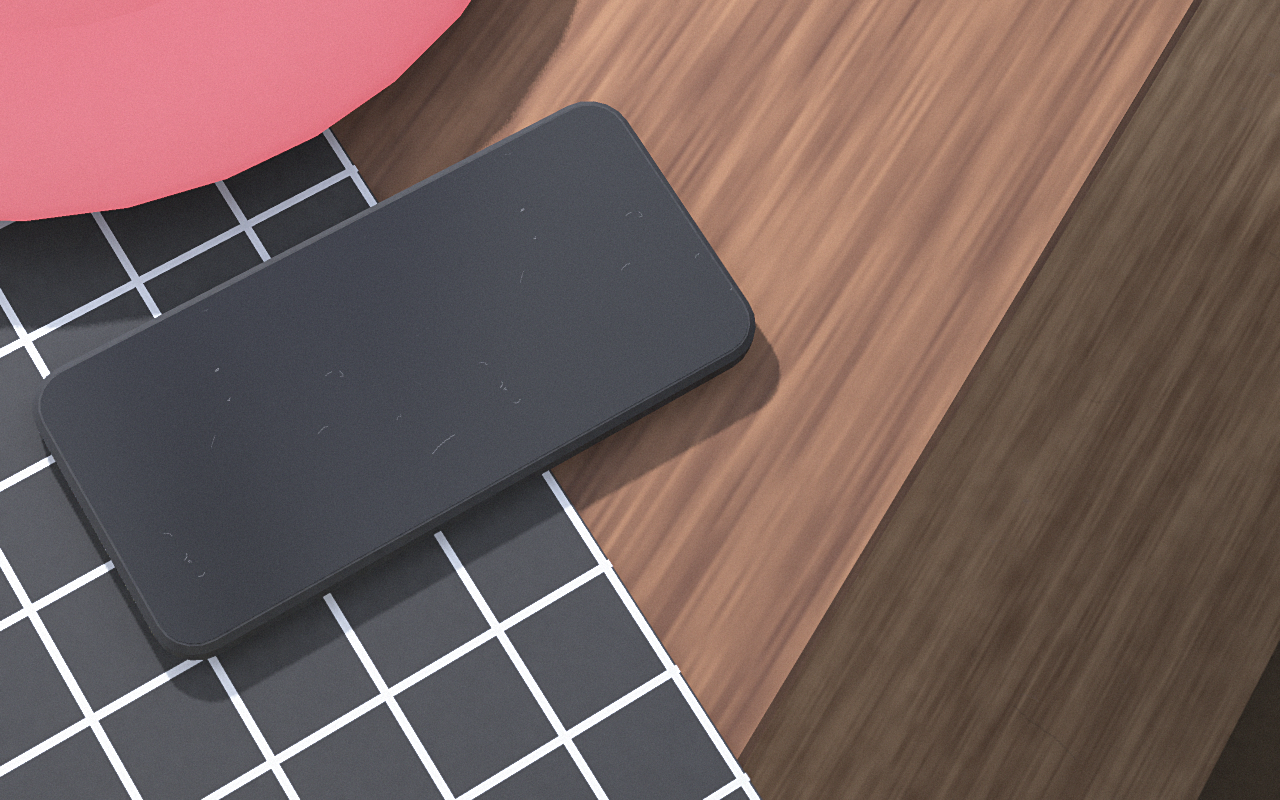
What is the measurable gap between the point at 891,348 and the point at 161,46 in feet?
0.592

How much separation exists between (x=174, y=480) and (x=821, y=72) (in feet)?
0.595

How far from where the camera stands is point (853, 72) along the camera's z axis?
540 millimetres

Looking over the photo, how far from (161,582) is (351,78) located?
4.76 inches

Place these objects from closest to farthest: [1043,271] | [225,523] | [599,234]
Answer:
1. [225,523]
2. [599,234]
3. [1043,271]

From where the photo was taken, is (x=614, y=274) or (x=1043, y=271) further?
(x=1043, y=271)

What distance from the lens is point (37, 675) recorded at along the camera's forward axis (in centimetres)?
47.2

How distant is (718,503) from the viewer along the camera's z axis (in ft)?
1.641

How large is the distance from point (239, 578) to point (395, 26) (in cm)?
13.2

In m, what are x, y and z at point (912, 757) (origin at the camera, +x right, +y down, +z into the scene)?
(0.136, 0.178, 1.124)

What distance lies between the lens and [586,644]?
1.592 ft

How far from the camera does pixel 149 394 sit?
486mm

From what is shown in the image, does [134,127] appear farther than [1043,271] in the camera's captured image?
No

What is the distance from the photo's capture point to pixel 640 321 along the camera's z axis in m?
0.503

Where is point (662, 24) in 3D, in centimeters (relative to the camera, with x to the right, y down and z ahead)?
(0.5, -9.0, 53.9)

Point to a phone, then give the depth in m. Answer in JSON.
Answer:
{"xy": [389, 377], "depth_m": 0.493}

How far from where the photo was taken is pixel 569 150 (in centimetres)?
51.5

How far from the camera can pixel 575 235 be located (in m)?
0.508
